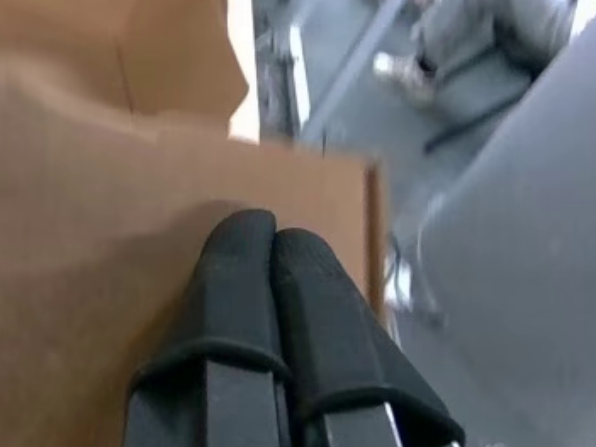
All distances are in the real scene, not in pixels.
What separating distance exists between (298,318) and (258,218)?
3.5cm

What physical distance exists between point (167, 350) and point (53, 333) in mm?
31

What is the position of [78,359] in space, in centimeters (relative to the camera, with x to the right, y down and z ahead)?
(-3.0, 1.9, 8.9)

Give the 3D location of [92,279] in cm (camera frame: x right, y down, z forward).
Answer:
(-2.9, 0.8, 9.2)

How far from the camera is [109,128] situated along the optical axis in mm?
98

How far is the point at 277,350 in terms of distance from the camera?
0.066m

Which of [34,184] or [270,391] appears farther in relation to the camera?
[34,184]

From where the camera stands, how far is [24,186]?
0.294 feet

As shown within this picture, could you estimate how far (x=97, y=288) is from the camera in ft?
0.301

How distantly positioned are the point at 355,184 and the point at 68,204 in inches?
2.08

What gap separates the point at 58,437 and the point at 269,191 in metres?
0.050

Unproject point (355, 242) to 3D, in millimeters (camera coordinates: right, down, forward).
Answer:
(10, 3, 122)

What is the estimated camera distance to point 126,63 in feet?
1.070

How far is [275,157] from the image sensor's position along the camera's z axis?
11.3 centimetres

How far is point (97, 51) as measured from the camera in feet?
1.061

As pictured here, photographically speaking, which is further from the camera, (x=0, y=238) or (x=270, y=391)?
(x=0, y=238)

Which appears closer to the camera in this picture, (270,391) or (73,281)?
(270,391)

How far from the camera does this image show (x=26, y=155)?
9.0cm

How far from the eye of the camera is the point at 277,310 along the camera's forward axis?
0.253 feet

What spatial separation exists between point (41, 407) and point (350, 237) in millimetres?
60
